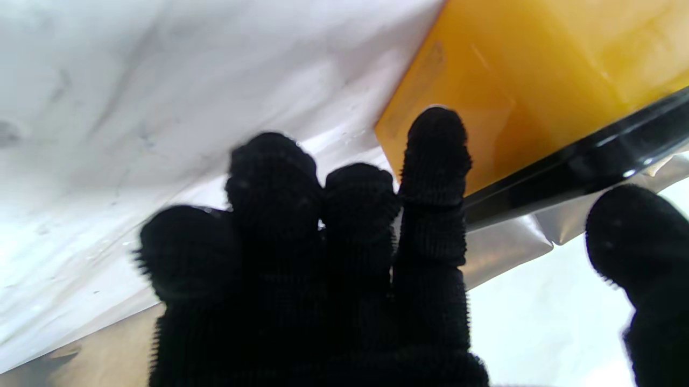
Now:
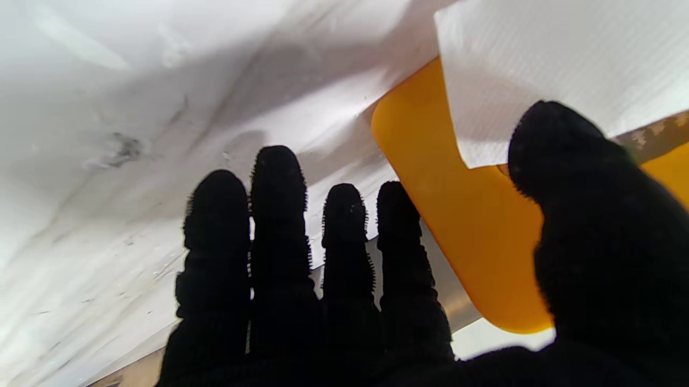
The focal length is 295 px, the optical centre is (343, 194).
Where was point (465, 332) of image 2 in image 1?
hidden
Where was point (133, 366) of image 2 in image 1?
[93, 336]
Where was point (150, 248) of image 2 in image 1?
[74, 236]
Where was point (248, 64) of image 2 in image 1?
[147, 31]
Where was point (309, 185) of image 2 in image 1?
hidden
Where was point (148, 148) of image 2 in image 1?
[26, 131]
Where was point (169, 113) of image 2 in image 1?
[43, 90]
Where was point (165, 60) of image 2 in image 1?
[11, 21]
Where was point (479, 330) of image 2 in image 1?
hidden
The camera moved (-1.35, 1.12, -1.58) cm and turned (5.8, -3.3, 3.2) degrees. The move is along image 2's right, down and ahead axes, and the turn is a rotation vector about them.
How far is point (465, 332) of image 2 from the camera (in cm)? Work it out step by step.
In image 1: hidden, so can't triangulate
Depth: about 43.4 cm
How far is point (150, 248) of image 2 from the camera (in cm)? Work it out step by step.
In image 1: (74, 236)
Lens distortion: small
With the camera's turn undone = (74, 236) rotated by (-5.8, 3.3, -3.2) degrees = (102, 278)
Parallax in x = 102 - 150 = -48 px
Pixels from centre = 102 - 343 = -241 px
Depth = (focal length * move right - pixels from centre * move ahead) / parallax = (295 * (-1.35) - (-241) * (-1.58)) / (-48) = (-398.25 - 380.78) / (-48) = -779.03 / (-48) = 16.2 cm
